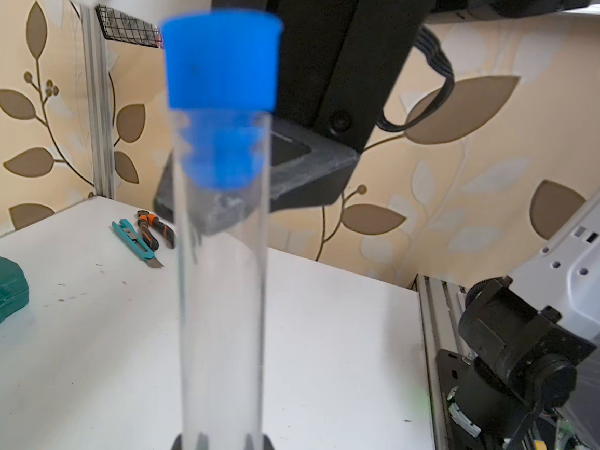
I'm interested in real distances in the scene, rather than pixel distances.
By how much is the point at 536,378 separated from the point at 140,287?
46.4 centimetres

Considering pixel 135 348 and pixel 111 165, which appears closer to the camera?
pixel 135 348

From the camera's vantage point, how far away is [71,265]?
49.3cm

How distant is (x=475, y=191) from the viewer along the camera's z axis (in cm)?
65.9

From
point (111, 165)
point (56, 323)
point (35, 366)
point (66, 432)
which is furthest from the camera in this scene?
point (111, 165)

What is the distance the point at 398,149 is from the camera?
66.0 centimetres

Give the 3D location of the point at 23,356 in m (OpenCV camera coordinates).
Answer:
(-0.313, 0.140, 0.328)

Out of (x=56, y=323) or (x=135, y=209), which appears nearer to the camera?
(x=56, y=323)

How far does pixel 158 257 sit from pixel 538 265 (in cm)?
49.7

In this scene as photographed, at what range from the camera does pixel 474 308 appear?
39.5 cm

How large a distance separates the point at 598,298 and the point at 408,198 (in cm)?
36.7

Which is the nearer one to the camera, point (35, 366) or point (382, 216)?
point (35, 366)

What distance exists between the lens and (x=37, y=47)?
1.864 ft

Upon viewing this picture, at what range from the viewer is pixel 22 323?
0.369 metres

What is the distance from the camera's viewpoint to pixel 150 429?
0.992 ft

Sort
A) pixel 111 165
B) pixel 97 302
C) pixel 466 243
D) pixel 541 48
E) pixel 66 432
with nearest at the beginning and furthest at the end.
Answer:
pixel 66 432, pixel 97 302, pixel 541 48, pixel 466 243, pixel 111 165

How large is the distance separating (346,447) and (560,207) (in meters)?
0.509

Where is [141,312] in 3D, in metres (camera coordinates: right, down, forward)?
(-0.218, 0.114, 0.440)

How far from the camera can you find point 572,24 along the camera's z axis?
575 millimetres

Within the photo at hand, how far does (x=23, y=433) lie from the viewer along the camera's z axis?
0.854 feet

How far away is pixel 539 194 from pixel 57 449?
28.75 inches

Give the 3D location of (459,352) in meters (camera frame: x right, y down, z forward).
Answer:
(0.212, 0.168, 0.530)

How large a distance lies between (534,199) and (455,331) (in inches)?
9.41
